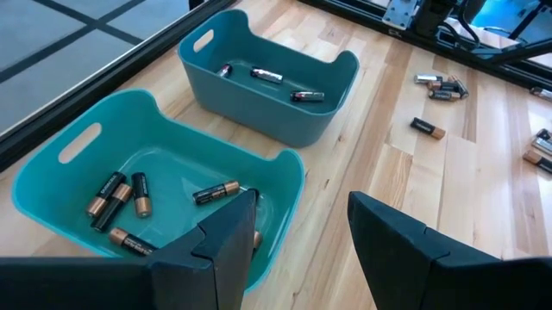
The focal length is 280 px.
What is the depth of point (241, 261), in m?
0.084
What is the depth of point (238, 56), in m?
0.434
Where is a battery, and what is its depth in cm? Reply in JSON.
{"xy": [257, 72], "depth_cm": 42.3}
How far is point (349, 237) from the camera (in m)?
0.305
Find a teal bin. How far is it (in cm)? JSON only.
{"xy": [247, 99], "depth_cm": 31.7}
